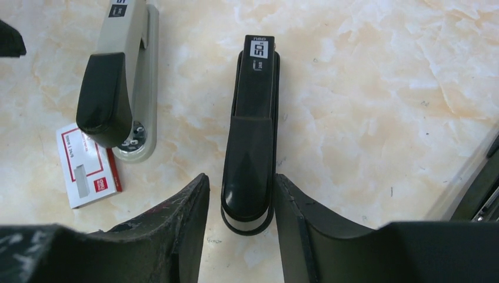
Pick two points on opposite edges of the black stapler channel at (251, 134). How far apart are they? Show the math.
Real size ~ 2.9 cm
Edges: (229, 134), (276, 136)
Apparent size = sqrt((276 - 229)**2 + (136 - 134)**2) = 47 px
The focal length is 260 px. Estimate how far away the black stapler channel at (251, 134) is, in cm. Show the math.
Depth = focal length * real size / apparent size = 260 * 2.9 / 47 = 16.0 cm
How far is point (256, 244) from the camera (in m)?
0.20
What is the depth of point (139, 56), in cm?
22.9
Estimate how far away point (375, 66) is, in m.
0.23
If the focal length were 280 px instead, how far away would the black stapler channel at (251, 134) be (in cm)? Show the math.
Depth = focal length * real size / apparent size = 280 * 2.9 / 47 = 17.3 cm
